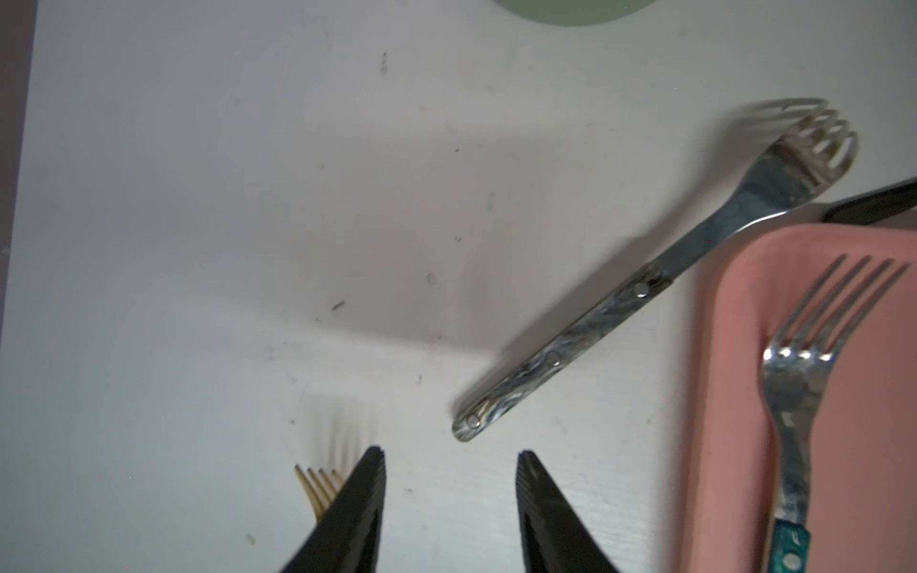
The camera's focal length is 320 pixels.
* **fingertip-to-grey marbled fork near column 621, row 302 displacement:** 7.2 cm to the right / 1.8 cm up / 5.6 cm forward
